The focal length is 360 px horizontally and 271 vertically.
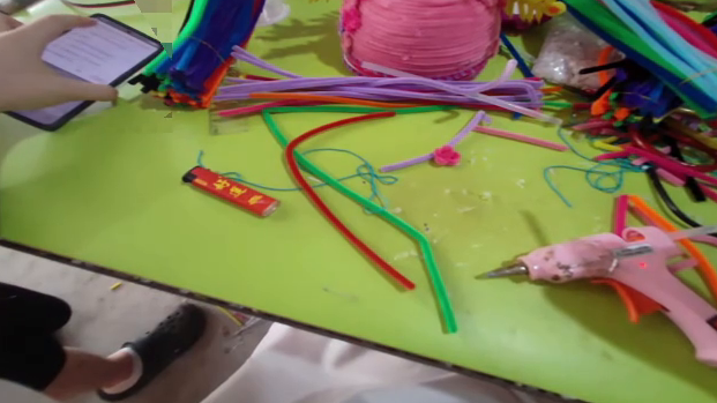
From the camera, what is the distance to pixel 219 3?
13.13 inches

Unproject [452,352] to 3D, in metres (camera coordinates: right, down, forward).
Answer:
(0.056, 0.118, 0.225)

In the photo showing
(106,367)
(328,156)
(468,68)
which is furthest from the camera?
(106,367)

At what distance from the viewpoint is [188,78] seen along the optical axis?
0.303 meters

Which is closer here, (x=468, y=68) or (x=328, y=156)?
(x=328, y=156)

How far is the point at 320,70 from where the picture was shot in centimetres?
37.7

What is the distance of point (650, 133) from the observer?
32.2 centimetres

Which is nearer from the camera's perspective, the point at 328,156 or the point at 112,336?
the point at 328,156

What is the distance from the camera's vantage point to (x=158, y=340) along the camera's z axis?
91.7cm

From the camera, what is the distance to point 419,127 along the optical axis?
1.084ft

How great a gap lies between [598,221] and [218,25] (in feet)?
1.337

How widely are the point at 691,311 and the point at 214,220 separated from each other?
12.56 inches

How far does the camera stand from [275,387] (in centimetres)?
34.0

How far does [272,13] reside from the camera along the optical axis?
0.438m

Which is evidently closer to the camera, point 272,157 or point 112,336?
point 272,157

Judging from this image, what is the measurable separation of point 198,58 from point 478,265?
1.077 ft

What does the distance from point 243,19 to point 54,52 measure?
18.3 cm

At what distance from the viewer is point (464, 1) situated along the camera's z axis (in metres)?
0.290

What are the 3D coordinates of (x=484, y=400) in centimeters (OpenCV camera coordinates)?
(10.2, 21.0, 30.7)

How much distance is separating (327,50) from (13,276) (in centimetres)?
133.5

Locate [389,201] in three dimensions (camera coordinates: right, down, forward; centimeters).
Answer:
(2.5, -0.2, 28.3)

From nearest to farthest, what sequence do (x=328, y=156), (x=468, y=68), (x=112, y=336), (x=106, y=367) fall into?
1. (x=328, y=156)
2. (x=468, y=68)
3. (x=106, y=367)
4. (x=112, y=336)

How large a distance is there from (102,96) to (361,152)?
251 millimetres
